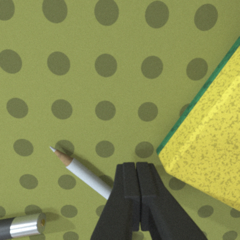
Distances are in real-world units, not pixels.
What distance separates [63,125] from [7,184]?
0.067m

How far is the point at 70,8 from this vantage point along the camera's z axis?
9.2cm

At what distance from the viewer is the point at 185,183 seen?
13.1cm

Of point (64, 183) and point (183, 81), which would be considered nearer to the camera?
point (183, 81)

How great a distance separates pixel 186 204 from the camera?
137 mm

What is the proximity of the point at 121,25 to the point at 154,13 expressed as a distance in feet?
0.065

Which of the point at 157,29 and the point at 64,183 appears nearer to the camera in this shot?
the point at 157,29

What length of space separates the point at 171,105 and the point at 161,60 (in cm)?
3.0

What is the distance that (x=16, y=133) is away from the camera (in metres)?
0.113

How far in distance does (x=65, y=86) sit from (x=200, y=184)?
0.103 meters

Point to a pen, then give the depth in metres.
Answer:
(84, 173), 0.115 metres

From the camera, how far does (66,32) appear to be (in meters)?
0.095

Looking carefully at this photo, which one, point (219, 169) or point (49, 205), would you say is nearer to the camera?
point (219, 169)

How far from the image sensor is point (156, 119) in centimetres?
11.3

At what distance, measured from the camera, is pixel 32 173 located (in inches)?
4.83

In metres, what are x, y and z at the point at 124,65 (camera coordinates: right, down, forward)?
(0.003, -0.034, 0.102)

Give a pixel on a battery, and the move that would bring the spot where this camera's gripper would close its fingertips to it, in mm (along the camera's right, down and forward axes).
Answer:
[22,226], offset (-82, 40, 12)

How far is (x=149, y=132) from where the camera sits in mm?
116

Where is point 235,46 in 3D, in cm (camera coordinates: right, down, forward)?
(6.8, -4.3, 9.6)
